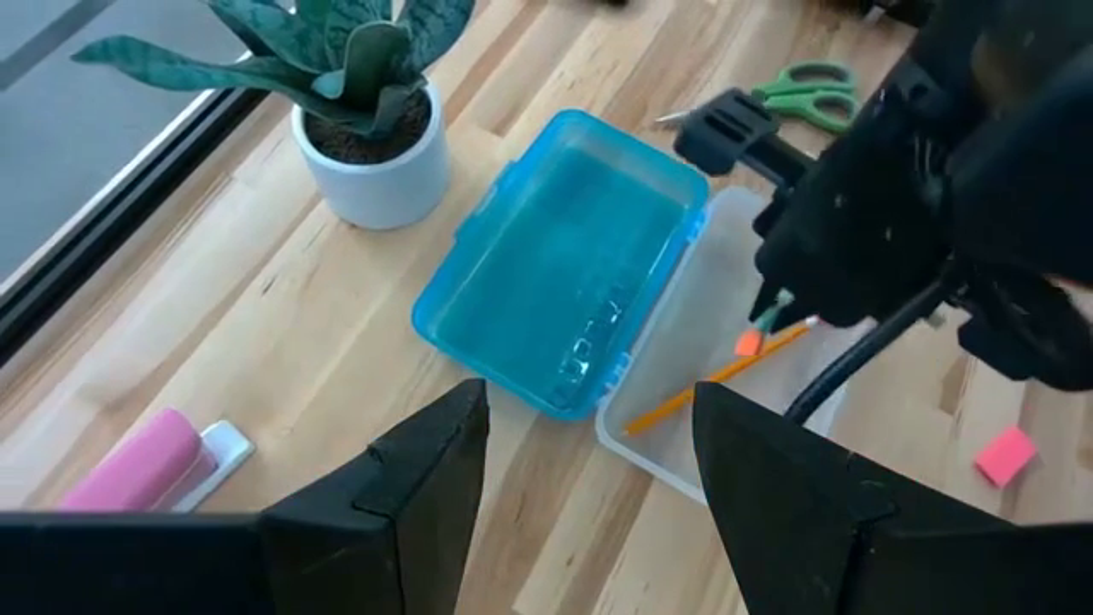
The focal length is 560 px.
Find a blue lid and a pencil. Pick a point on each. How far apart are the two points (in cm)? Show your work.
Blue lid: pixel (537, 299), depth ≈ 39.8 cm
Pencil: pixel (658, 417), depth ≈ 37.4 cm
Gap in the image plane ≈ 11.5 cm
Depth gap = 39.8 - 37.4 = 2.4 cm
Distance = √(gap in the image plane² + depth gap²) = √(11.5² + 2.4²) = 11.7 cm
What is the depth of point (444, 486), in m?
0.073
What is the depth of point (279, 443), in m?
0.350
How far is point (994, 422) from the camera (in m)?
0.395
